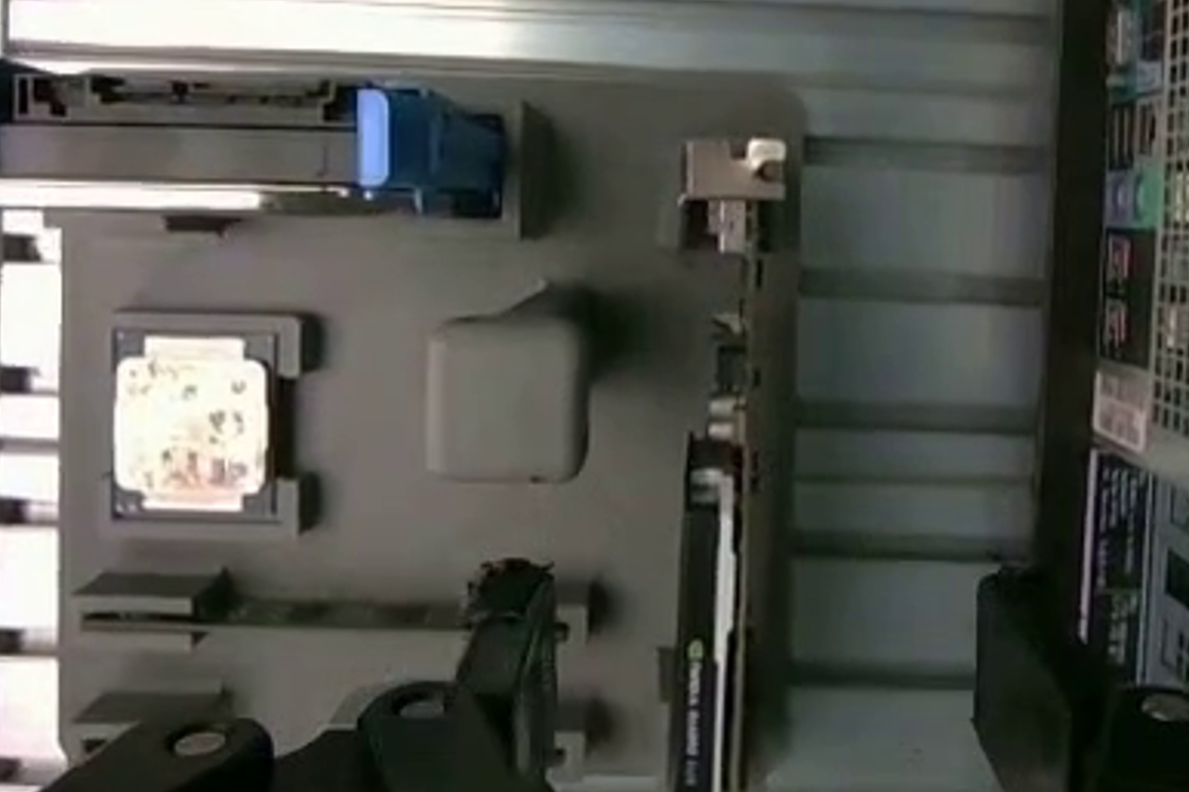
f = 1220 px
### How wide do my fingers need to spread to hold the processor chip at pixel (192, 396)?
1.7 in

